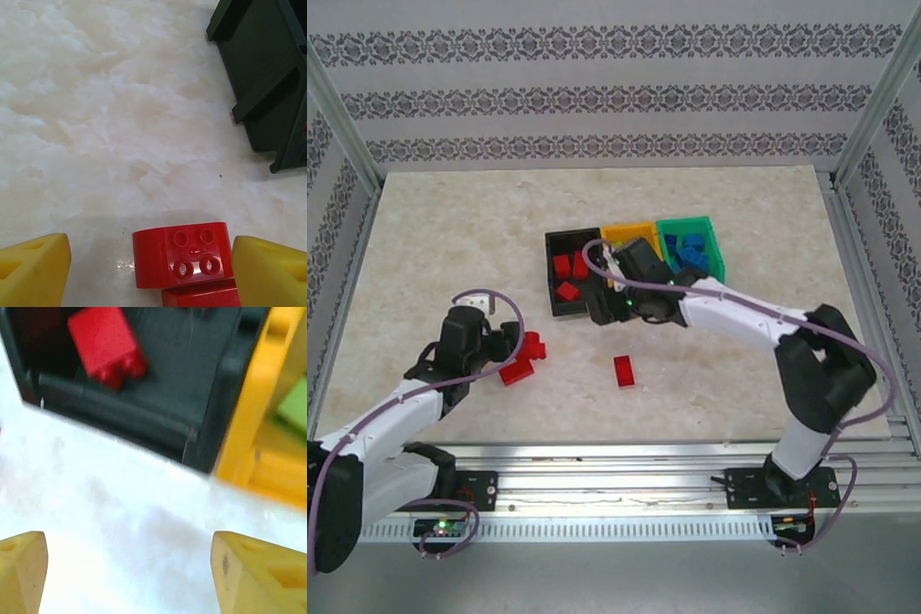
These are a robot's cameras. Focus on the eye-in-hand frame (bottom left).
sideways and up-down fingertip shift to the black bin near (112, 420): left by 0.8 cm, then up by 1.0 cm
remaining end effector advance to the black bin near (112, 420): 7.4 cm
